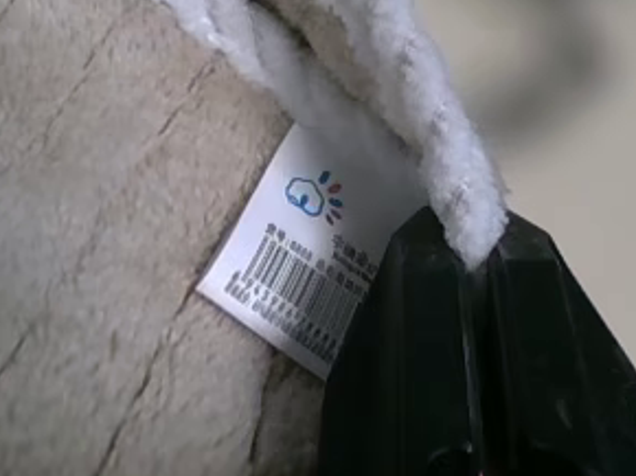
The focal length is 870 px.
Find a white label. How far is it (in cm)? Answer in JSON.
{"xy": [294, 268], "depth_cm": 12.1}
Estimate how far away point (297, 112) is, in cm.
12.9
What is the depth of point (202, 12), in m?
0.129
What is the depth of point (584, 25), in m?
0.289
